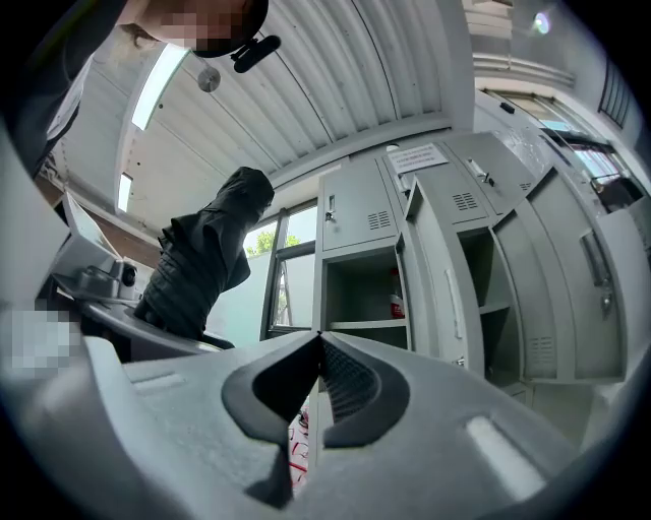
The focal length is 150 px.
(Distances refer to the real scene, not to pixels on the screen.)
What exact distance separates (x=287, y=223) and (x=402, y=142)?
1.541 metres

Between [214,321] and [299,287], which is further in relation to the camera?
[299,287]

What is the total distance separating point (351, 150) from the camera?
131.9cm

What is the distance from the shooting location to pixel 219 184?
5.878 ft

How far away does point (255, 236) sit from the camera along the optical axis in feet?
6.714

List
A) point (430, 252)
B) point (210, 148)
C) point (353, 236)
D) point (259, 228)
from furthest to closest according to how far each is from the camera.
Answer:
1. point (259, 228)
2. point (210, 148)
3. point (353, 236)
4. point (430, 252)

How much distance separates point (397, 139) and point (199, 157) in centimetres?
227.0

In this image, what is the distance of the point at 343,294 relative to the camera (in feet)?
2.113

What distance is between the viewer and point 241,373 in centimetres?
5.2

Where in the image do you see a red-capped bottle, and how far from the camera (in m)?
[397, 303], 0.560 m

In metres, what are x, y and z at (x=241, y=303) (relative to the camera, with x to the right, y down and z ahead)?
(-0.984, 0.539, 1.636)

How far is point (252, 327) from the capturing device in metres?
1.433

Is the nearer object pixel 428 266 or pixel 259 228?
pixel 428 266

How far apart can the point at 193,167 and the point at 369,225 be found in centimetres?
239.9

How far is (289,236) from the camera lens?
178.5cm

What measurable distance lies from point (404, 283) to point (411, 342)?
0.145 m

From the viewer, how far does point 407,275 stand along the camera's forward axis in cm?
36.7

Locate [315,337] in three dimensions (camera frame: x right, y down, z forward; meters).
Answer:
(-0.006, 0.054, 0.096)

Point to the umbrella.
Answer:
(204, 260)
